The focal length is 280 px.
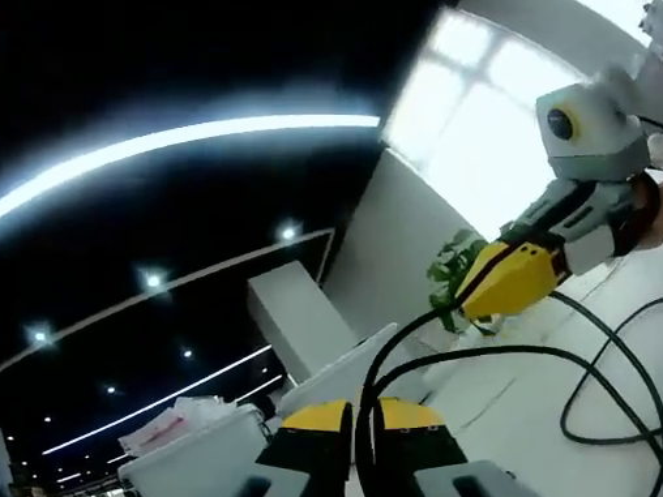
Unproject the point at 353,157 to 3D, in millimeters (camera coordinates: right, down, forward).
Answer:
(234, -1073, 3104)

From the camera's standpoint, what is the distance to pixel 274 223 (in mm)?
3196

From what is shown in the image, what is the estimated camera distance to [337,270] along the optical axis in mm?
4561

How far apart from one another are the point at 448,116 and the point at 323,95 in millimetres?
1209

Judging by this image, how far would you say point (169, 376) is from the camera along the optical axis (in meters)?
3.783

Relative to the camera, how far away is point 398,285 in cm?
346.6

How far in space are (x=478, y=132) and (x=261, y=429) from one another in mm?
2641

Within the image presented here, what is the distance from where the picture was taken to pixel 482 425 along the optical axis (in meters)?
0.273

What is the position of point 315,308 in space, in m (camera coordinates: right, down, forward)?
(-0.202, 0.714, 3.244)

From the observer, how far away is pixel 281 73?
1891mm

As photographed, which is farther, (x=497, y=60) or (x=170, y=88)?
(x=497, y=60)

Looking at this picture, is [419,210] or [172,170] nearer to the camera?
[172,170]

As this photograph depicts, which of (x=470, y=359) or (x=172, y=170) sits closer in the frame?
(x=470, y=359)

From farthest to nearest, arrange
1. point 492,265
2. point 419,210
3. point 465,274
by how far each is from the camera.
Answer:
point 419,210 > point 465,274 > point 492,265

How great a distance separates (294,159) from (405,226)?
4.805 feet

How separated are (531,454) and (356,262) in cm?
393.4

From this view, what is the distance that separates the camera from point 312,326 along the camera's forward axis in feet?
10.041

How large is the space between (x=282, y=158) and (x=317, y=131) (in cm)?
44.2

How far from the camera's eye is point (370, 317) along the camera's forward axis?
13.621 feet

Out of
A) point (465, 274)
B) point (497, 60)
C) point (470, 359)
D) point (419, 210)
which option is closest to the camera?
point (470, 359)

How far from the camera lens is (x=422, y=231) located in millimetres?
2944

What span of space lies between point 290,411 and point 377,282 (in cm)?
328.9

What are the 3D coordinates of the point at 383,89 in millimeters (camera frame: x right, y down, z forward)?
(498, -1710, 2552)
